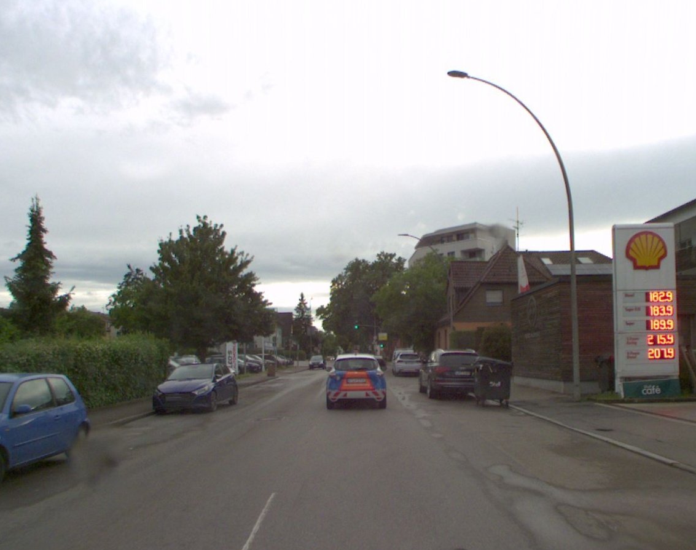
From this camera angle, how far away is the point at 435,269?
2064 inches

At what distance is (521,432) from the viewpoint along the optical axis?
11501 mm

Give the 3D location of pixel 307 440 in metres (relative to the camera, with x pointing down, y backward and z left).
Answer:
(2.96, -10.45, 0.73)

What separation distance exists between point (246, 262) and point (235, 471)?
25.0m

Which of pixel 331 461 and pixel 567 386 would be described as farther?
pixel 567 386

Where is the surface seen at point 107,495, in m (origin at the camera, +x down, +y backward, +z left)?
(2.59, -6.85, 2.86)

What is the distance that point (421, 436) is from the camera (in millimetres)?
10943

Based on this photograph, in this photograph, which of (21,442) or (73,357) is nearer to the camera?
(21,442)

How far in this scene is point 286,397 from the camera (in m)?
22.5

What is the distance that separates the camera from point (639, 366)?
1692cm

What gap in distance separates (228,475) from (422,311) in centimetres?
4386

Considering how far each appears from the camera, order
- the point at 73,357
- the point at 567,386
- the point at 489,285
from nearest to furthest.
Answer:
the point at 73,357 < the point at 567,386 < the point at 489,285

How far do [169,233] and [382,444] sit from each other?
25.3 m

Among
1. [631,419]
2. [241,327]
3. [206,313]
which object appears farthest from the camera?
[241,327]

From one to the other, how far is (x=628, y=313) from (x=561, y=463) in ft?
34.1

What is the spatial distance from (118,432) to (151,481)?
20.4ft

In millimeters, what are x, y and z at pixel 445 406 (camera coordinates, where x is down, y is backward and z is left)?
(3907, -17457, -2898)

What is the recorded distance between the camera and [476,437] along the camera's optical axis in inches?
422

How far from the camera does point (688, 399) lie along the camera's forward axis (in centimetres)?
1632

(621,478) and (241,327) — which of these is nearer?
(621,478)

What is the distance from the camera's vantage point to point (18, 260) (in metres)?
19.1

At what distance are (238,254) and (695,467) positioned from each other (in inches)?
1071

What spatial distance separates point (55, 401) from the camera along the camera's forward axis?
29.6 ft
